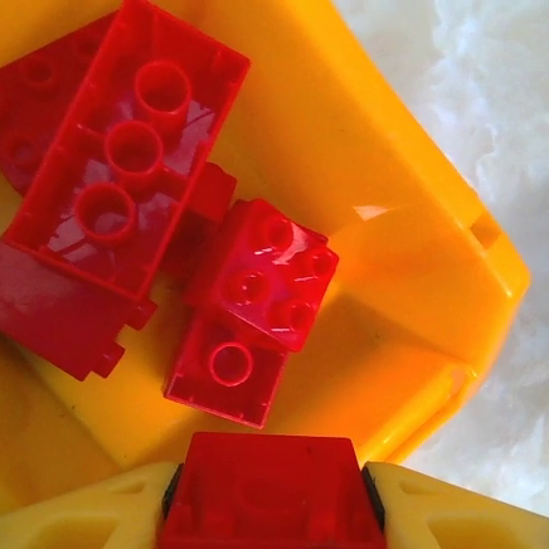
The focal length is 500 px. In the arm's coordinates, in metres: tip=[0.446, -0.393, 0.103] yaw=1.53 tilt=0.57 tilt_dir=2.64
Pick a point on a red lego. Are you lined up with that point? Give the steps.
Red lego: pixel (271, 535)
Going straight down, the gripper lands at: (271, 487)
Gap right in the picture ~ -0.006 m
Gap up in the picture ~ 0.001 m
Picture right, in the arm's axes = (cos(yaw), sin(yaw)) = (cos(1.53), sin(1.53)) = (0.041, 0.999)
Picture up, in the arm's axes = (-sin(yaw), cos(yaw)) = (-0.999, 0.041)
Move = gap right * picture right + gap up * picture up = -0.006 * (0.041, 0.999) + 0.001 * (-0.999, 0.041) = (-0.001, -0.006) m
Target = tip + move = (0.446, -0.393) + (-0.001, -0.006) = (0.445, -0.399) m
Distance to move = sqrt((-0.001)**2 + (-0.006)**2) = 0.006 m
Lined up (within 0.02 m)? 0.006 < 0.02, so yes
